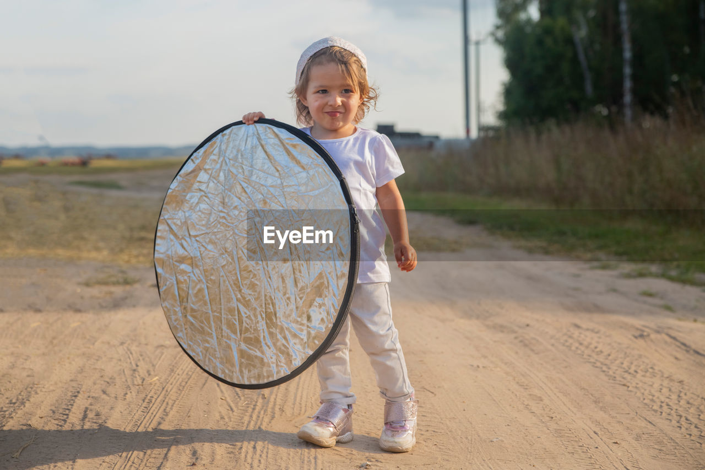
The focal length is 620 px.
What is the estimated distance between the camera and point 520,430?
8.53ft

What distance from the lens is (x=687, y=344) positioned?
3.75 m

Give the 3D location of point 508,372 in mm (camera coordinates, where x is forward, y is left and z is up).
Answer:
(3291, -824, -726)

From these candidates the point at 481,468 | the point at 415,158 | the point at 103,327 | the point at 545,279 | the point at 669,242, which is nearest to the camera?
the point at 481,468

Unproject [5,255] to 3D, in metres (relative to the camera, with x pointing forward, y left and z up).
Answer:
(6.38, 3.55, -0.21)

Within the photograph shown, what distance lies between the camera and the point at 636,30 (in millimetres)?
18469

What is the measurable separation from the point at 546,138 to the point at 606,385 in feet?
34.7

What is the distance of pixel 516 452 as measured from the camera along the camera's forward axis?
94.7 inches

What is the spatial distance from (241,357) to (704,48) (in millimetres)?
17425

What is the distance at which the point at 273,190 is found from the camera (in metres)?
2.44

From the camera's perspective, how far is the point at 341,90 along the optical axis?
96.7 inches

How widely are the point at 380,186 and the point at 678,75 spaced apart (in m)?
17.8

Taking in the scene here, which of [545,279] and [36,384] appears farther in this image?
[545,279]

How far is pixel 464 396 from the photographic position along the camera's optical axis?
2.96 m

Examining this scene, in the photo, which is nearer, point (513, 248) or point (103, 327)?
point (103, 327)

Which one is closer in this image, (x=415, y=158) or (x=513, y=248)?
(x=513, y=248)

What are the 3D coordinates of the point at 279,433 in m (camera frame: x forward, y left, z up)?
(2.55, 0.30, -0.81)

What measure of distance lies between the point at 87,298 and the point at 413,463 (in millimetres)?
3316

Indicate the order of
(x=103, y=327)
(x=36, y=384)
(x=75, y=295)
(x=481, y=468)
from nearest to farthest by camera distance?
(x=481, y=468) → (x=36, y=384) → (x=103, y=327) → (x=75, y=295)

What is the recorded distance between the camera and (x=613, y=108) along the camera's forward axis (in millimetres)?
14938

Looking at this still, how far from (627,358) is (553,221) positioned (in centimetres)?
645

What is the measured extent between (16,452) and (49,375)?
87cm

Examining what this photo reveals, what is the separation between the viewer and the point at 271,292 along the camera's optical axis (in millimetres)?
2377
